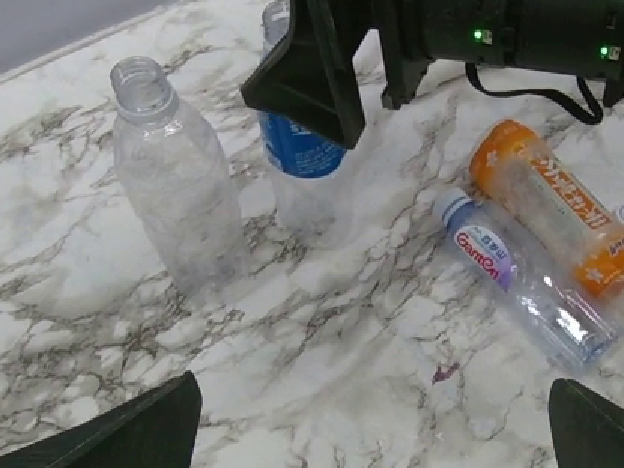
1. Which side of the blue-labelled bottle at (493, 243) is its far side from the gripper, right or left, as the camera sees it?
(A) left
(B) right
B
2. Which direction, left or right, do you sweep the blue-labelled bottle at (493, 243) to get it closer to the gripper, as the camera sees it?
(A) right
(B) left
B
